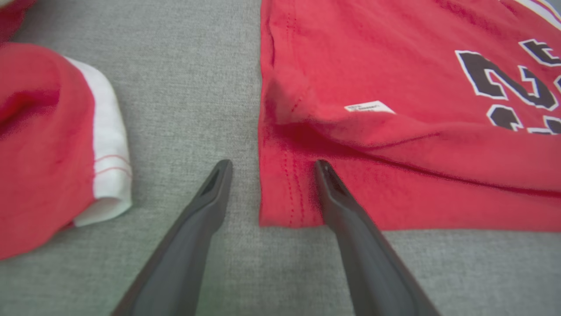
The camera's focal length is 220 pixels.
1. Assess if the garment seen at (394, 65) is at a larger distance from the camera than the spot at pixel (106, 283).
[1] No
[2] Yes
[2] Yes
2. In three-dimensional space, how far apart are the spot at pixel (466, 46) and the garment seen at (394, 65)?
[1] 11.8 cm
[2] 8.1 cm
[2] 8.1 cm
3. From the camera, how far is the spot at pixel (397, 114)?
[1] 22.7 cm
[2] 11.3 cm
[2] 11.3 cm
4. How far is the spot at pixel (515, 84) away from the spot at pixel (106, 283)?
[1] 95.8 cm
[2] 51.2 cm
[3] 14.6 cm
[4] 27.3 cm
[4] 27.3 cm
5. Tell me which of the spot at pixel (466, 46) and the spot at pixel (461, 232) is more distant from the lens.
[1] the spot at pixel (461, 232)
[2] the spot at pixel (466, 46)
[2] the spot at pixel (466, 46)
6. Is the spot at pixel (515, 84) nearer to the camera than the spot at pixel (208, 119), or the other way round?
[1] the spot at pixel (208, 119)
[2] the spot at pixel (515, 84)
[1] the spot at pixel (208, 119)
